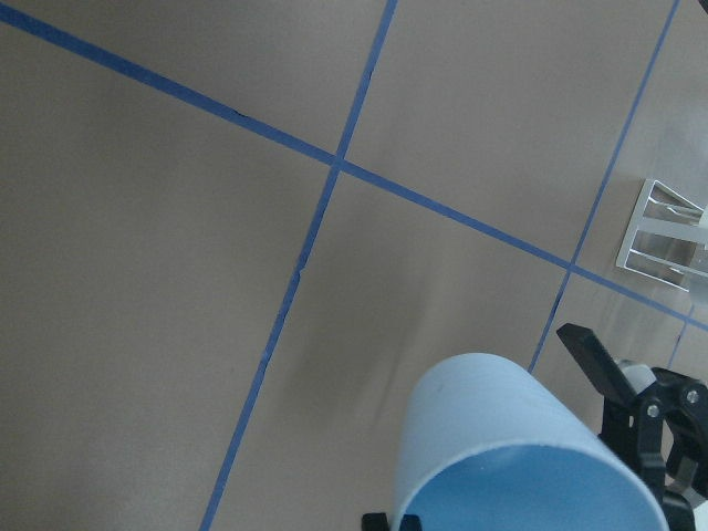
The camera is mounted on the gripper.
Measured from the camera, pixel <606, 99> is 638 millimetres away.
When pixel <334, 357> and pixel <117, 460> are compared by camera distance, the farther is pixel <334, 357>.
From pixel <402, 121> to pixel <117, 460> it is 384 millimetres.
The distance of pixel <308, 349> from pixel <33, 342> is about 225 millimetres.
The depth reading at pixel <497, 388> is 231 millimetres.
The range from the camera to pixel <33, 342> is 363 millimetres.
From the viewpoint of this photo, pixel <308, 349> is 491 millimetres away.
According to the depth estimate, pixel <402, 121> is 483 millimetres from the camera.
